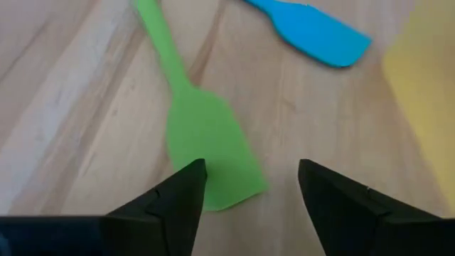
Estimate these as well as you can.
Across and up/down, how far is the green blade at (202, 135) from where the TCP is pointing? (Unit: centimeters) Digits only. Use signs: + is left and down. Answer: +2.4, -1.0
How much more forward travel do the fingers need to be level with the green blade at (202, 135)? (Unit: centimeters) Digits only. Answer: 1.7
